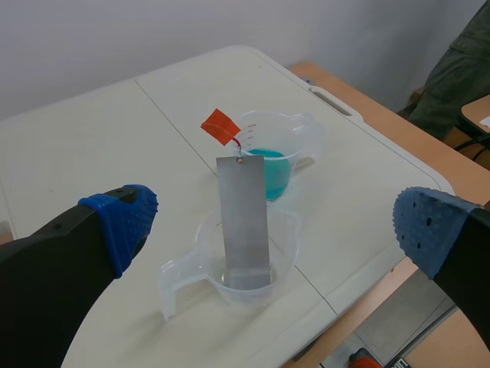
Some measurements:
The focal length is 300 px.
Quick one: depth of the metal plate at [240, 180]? 28 cm
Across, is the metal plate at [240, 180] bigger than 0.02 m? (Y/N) Y
